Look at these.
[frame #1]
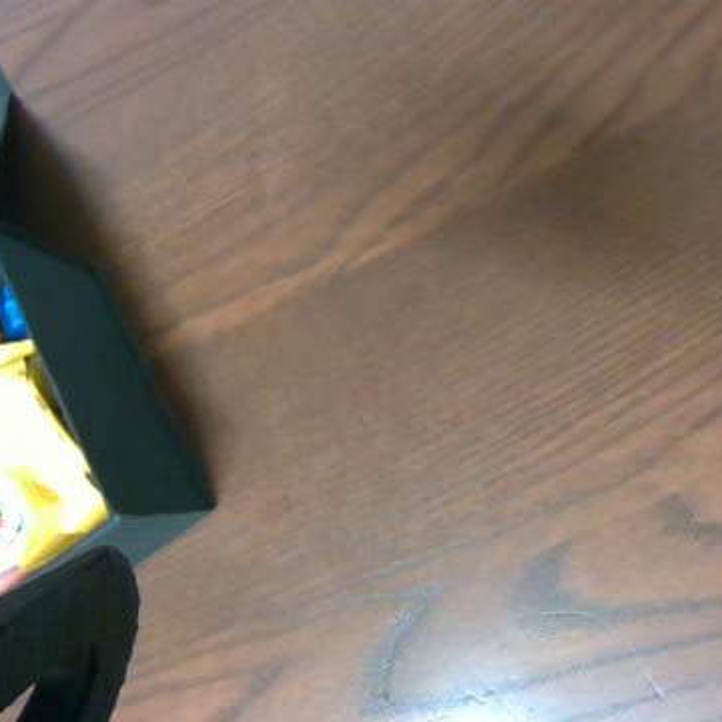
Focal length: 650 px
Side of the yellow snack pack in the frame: left.
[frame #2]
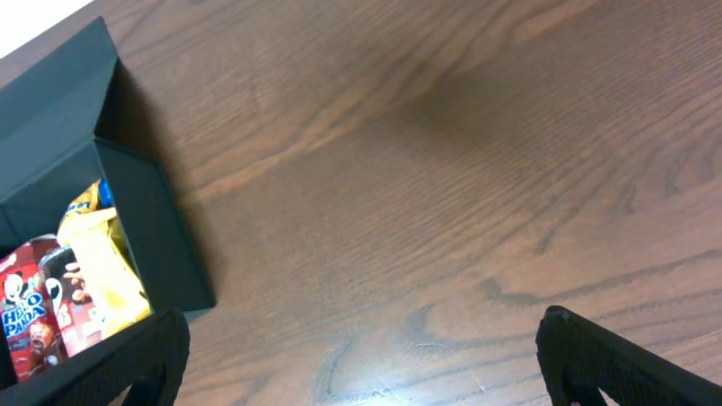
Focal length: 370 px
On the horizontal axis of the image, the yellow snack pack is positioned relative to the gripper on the left.
